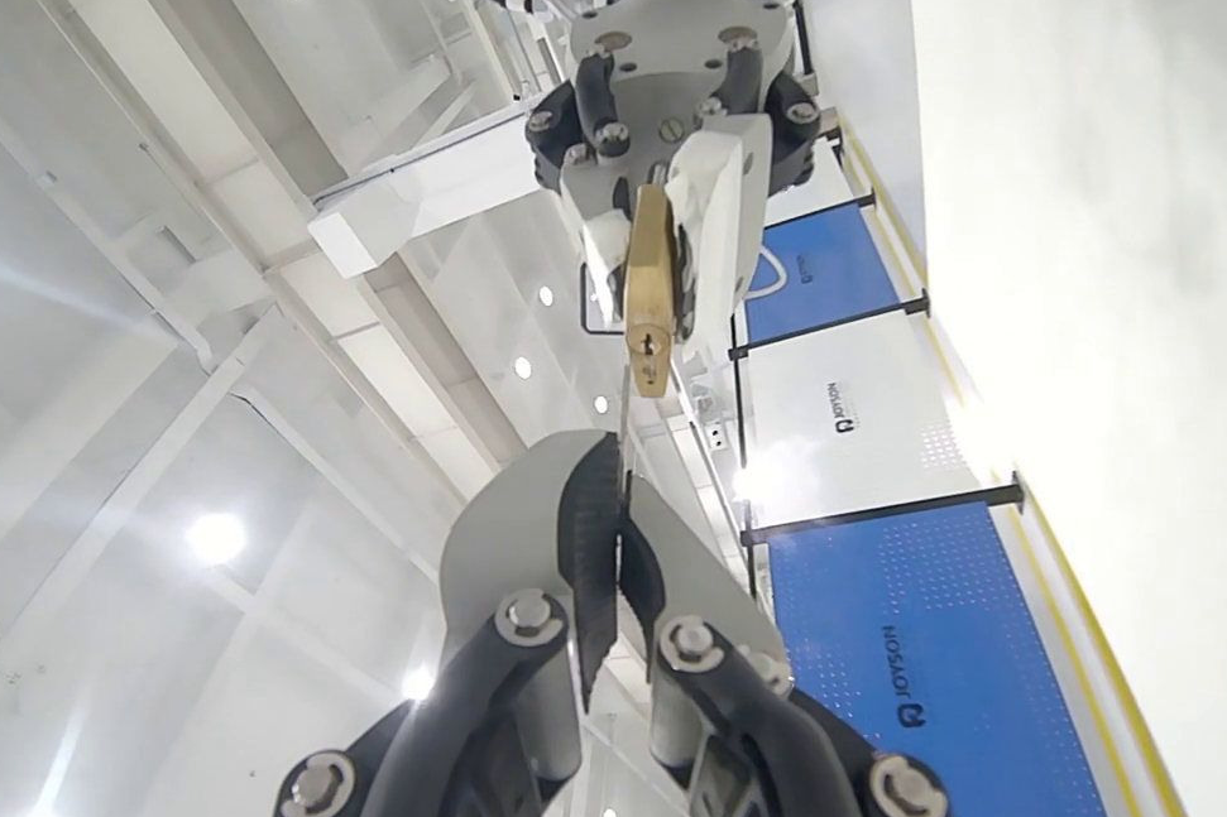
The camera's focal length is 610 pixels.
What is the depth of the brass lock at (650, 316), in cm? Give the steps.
Actual size ≈ 5.2 cm
Edge pixels: (650, 184), (650, 398)
Size in pixels = 398 - 184 = 214 px
Depth = focal length × actual size / size in pixels = 610 × 5.2 / 214 = 14.8 cm
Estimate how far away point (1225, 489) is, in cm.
24.9
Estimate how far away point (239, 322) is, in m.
3.081
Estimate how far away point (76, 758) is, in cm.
211.3
